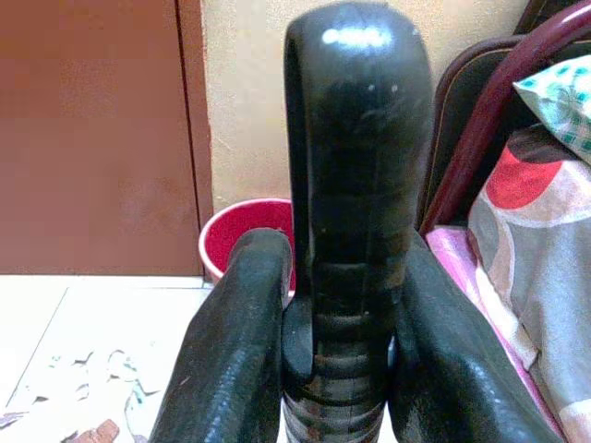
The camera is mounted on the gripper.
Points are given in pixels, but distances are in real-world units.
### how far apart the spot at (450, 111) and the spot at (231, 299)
0.66 m.

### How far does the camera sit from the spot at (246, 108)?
0.69 m.

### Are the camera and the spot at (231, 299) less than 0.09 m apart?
Yes.

